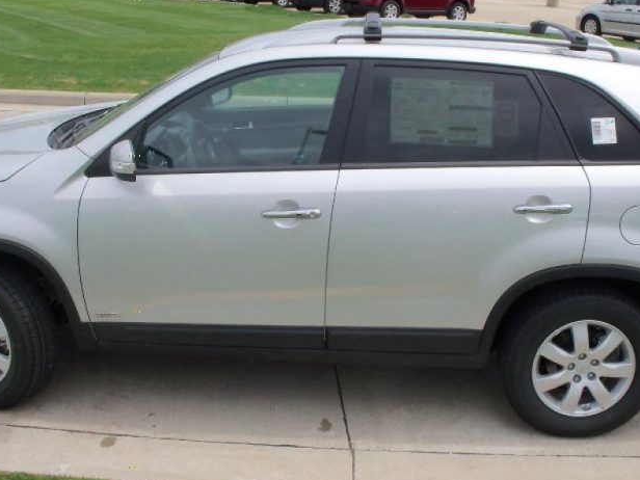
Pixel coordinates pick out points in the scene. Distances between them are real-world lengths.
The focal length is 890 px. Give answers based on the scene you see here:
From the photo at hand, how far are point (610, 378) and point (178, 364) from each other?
2171mm

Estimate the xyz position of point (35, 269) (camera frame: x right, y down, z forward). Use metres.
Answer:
(-1.28, 0.13, 4.02)

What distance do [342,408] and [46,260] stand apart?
1.54 meters

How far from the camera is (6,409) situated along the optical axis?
4.14m

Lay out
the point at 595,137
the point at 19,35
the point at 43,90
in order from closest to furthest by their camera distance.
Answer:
the point at 595,137
the point at 43,90
the point at 19,35

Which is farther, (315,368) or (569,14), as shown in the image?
(569,14)

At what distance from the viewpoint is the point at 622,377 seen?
153 inches

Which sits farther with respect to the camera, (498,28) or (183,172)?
(498,28)

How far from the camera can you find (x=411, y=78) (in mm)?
3853

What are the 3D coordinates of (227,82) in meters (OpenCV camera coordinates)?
(-0.41, -0.69, 3.91)

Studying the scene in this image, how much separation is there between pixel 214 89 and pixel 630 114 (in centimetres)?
179

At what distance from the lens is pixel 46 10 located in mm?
23473

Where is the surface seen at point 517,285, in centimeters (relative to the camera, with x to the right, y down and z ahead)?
(84, 19, 373)

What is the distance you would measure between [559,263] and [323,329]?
1.04 m

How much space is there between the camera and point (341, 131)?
3824 millimetres

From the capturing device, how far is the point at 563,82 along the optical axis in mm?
3801

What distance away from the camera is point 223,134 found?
13.3 ft

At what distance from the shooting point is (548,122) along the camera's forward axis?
3.78 m

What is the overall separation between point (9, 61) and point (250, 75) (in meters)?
10.7

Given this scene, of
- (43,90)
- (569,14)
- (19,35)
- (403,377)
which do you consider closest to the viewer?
(403,377)

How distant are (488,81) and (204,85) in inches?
48.5

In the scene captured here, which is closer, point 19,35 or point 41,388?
point 41,388

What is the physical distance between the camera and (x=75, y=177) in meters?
3.86
